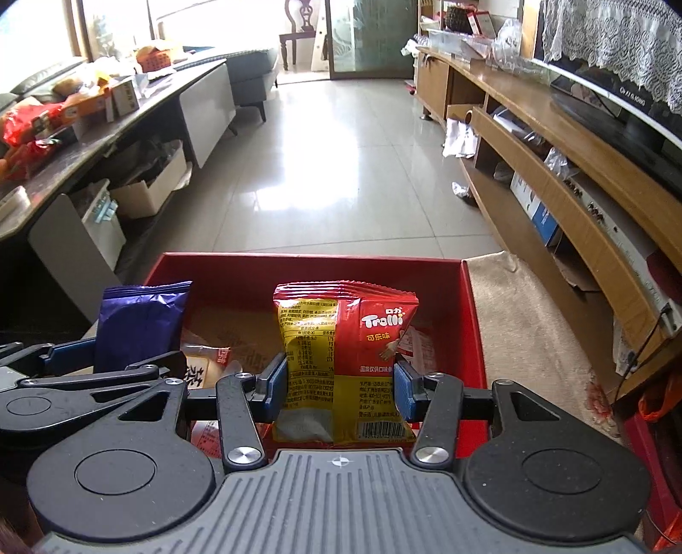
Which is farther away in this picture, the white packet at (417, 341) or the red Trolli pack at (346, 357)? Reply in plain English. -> In this photo, of the white packet at (417, 341) and the red Trolli pack at (346, 357), the more distant one is the white packet.
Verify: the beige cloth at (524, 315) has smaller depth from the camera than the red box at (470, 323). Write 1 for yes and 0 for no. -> 0
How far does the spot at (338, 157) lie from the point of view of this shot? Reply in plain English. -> The spot at (338, 157) has a depth from the camera of 106.1cm.
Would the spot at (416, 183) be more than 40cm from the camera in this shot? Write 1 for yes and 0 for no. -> 1
